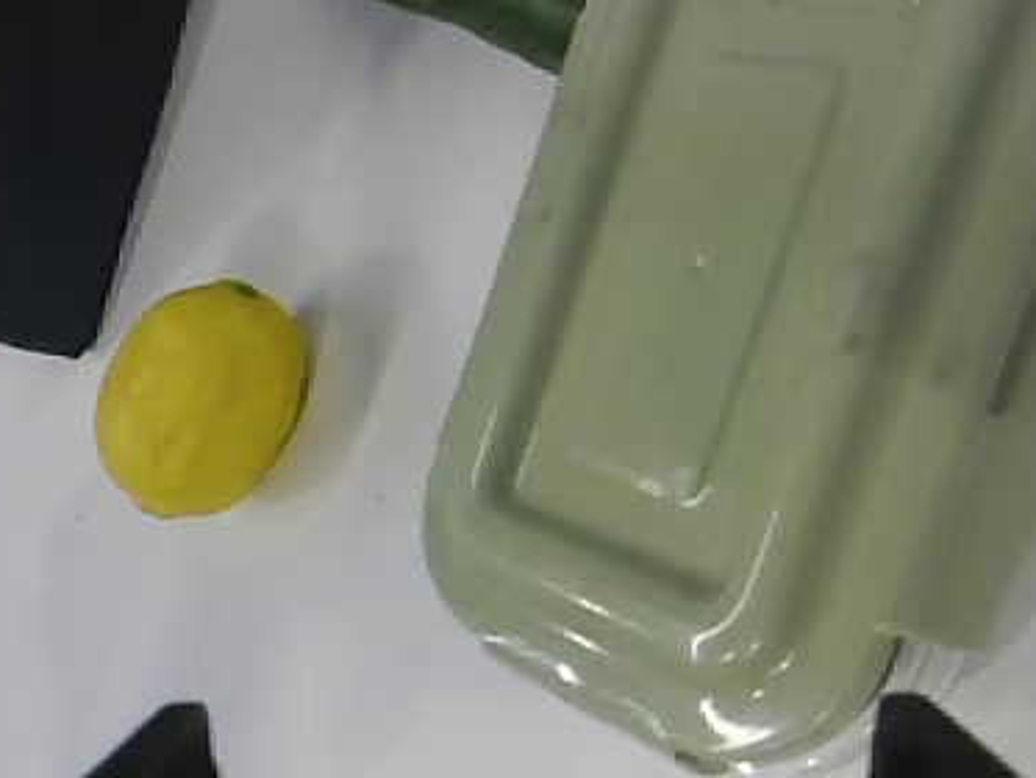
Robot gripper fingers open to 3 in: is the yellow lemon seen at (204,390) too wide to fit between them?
Nope.
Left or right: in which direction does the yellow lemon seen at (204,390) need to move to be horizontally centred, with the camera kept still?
Right.
